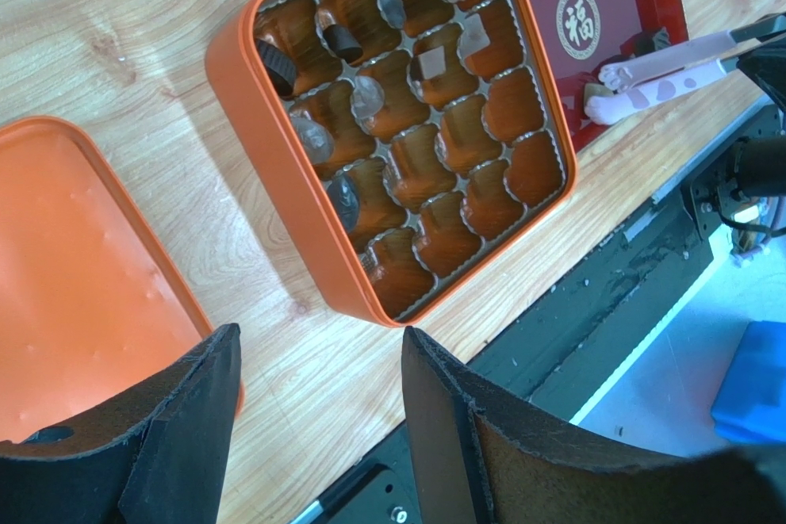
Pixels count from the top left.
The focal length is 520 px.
<question>How far must the jaws travel forward to reach the level of the glossy dark red tray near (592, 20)? Report lengths in m. A rough figure will do.</question>
<answer>0.35</answer>
<question>The orange box near (462, 144) — how far ahead of the fingertips along the approach axis? Report lengths in m. A rough figure will do.</question>
<answer>0.21</answer>
<question>Which direction and how far sideways to align the fingertips with the glossy dark red tray? Report lengths in m. A rough figure will do. Count right as positive.</question>
<answer>0.22</answer>
<question>how far are the fingertips from the orange lid? Report lengths in m. A rough figure will do.</question>
<answer>0.17</answer>
